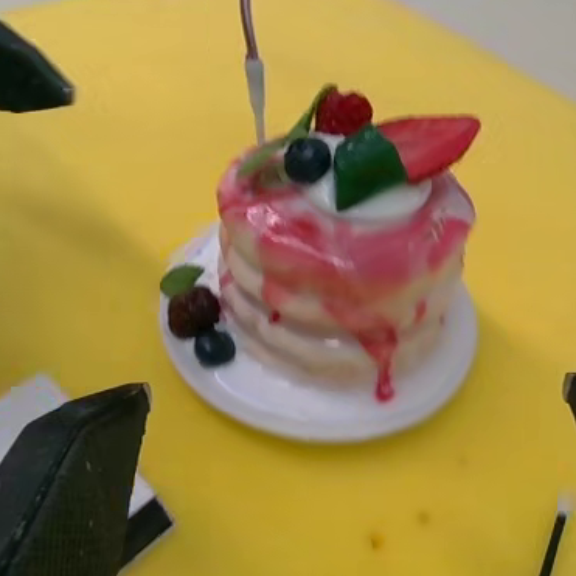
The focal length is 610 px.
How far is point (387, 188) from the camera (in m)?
0.176
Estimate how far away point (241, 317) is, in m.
0.203
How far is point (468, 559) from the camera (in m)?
0.184
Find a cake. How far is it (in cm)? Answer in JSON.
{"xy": [348, 216], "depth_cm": 17.3}
